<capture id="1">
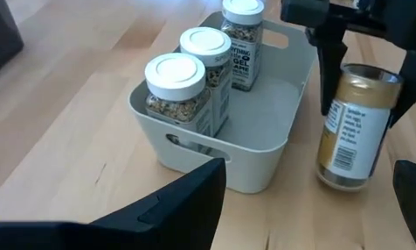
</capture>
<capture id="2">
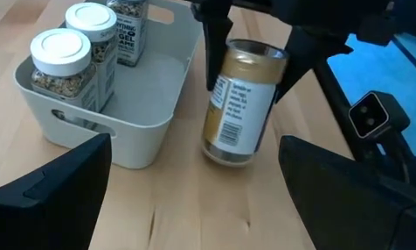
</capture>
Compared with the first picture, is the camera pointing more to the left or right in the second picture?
right
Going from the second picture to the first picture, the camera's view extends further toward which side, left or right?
left
